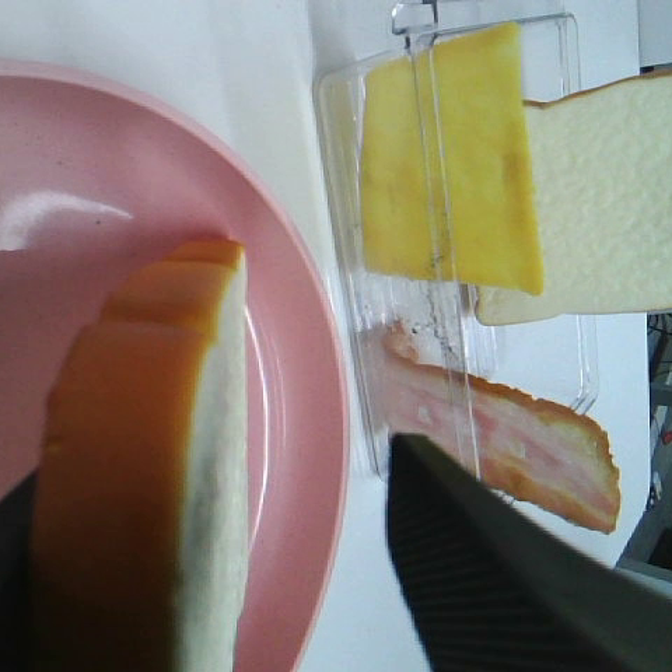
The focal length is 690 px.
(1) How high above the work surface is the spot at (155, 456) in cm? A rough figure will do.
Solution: 11
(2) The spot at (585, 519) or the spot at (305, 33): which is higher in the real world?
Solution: spot at (585, 519)
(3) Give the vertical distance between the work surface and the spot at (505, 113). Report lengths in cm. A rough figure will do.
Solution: 8
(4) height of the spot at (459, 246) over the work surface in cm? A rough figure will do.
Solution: 6
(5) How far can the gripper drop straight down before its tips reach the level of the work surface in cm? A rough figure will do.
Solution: 9
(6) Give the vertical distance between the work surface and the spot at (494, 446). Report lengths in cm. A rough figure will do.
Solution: 6
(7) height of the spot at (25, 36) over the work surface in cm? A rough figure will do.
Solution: 0
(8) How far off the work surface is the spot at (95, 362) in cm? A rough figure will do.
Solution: 10
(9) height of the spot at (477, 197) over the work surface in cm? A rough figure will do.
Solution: 6
